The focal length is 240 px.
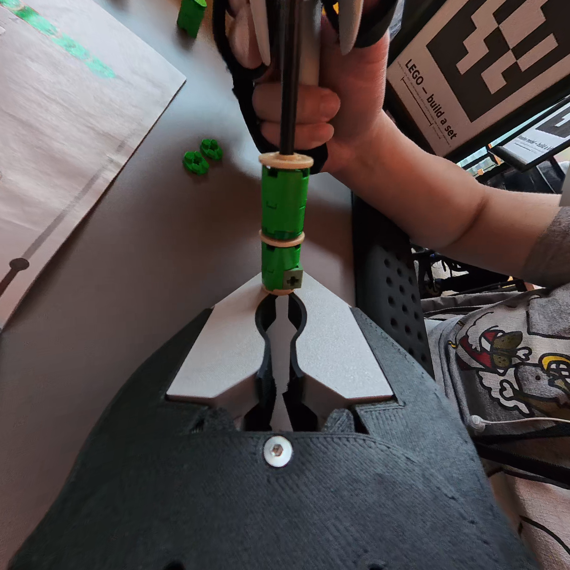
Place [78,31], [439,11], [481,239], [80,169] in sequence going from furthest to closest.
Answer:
[439,11]
[481,239]
[78,31]
[80,169]

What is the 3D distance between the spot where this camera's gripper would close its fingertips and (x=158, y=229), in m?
0.074

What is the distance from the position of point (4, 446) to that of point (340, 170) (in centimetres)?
25.9

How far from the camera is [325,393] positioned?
66mm

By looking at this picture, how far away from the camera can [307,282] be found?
4.41 inches

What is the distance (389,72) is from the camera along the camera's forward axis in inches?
17.57

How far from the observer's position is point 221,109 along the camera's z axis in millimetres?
193

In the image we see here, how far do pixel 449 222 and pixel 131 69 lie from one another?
316mm

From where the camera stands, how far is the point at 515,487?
207 mm

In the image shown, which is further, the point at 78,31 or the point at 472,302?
the point at 472,302

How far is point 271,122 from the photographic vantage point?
5.92 inches

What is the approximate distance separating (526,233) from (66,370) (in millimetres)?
394

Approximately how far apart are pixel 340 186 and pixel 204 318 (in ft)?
0.818

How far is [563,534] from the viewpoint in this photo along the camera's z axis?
17.8 cm

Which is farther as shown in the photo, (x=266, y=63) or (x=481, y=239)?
(x=481, y=239)

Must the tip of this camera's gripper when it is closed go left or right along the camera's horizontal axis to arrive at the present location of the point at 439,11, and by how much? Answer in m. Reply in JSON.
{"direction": "right", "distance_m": 0.241}

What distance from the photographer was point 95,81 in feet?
0.439

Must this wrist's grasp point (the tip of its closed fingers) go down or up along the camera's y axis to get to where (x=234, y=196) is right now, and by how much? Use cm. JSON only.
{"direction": "up", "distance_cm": 5.0}

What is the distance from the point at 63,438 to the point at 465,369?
346mm

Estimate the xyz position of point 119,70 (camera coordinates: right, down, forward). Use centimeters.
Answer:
(-10.1, -13.1, 14.6)

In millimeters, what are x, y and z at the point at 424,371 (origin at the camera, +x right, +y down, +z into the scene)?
(41, 26, 71)

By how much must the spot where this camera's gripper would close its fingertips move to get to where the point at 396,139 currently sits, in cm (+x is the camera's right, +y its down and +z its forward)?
(10.2, -11.9, 6.5)

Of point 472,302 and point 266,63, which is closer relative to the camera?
point 266,63

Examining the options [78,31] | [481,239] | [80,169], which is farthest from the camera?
[481,239]

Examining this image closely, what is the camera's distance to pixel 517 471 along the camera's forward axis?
21.2 centimetres

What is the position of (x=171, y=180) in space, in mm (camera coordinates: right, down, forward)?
(-69, -63, 145)

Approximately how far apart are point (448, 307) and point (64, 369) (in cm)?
75.7
